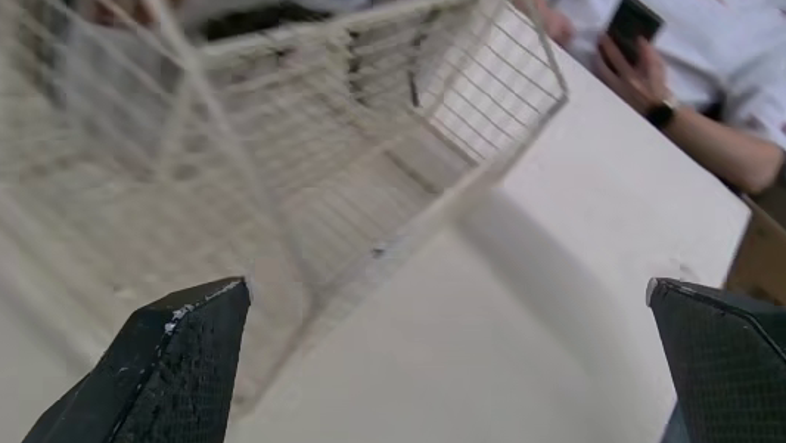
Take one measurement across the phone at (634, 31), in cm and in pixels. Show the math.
Actual size: about 6.0 cm
Endpoints: (613, 17), (648, 40)
Size in pixels = sqrt((648 - 613)^2 + (40 - 17)^2) = 42 px
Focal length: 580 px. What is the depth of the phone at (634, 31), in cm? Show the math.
Distance from the camera = focal length * actual size / size in pixels = 580 * 6.0 / 42 = 82.9 cm
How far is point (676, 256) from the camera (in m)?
0.534
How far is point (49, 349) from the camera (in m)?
0.226
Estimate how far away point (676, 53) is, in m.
0.997
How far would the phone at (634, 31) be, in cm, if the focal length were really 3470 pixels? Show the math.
Distance from the camera = focal length * actual size / size in pixels = 3470 * 6.0 / 42 = 495.7 cm
